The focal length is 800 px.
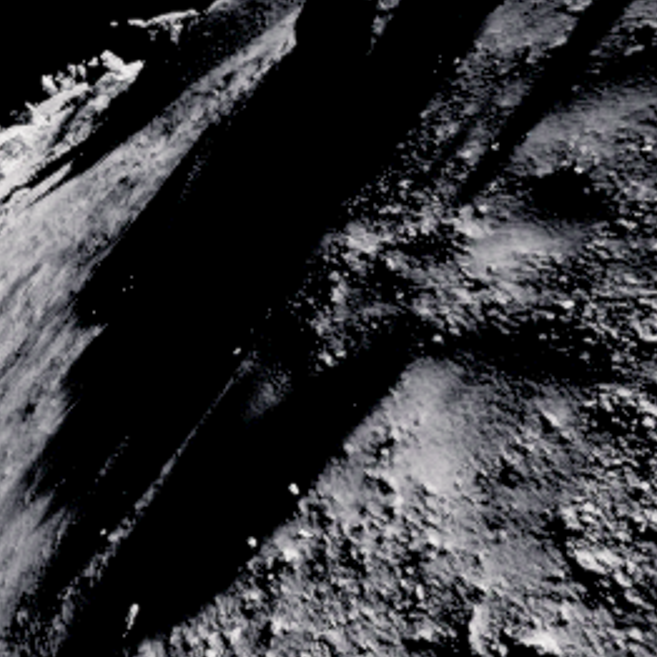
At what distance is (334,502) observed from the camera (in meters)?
4.08

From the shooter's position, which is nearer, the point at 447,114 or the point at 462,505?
the point at 462,505

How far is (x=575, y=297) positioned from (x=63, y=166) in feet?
146

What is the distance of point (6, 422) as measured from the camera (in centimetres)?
1052

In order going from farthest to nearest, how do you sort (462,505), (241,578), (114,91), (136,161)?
(114,91), (136,161), (241,578), (462,505)

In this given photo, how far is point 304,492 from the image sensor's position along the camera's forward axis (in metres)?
4.24

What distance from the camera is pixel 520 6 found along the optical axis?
251 inches

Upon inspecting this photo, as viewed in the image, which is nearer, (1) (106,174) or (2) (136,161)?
(2) (136,161)

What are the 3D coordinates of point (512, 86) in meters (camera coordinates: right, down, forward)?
(1.32, -1.79, 5.71)

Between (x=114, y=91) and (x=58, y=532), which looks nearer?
(x=58, y=532)

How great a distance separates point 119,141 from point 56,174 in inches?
265

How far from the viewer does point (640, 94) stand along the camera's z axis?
4.72 m

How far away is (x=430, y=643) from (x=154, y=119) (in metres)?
36.7

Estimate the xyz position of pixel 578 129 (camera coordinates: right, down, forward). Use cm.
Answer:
(153, -127, 493)

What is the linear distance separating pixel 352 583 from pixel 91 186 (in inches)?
1349

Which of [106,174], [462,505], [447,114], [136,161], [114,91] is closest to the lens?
[462,505]

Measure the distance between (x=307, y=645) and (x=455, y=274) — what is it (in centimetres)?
223

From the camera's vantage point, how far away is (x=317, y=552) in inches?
154

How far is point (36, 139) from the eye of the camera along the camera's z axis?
54.9 m

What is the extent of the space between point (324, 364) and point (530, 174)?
5.75ft

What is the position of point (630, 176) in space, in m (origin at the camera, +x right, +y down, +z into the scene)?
(1.64, -0.86, 4.40)

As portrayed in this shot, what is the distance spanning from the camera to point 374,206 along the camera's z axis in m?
5.95

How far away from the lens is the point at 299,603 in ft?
12.4
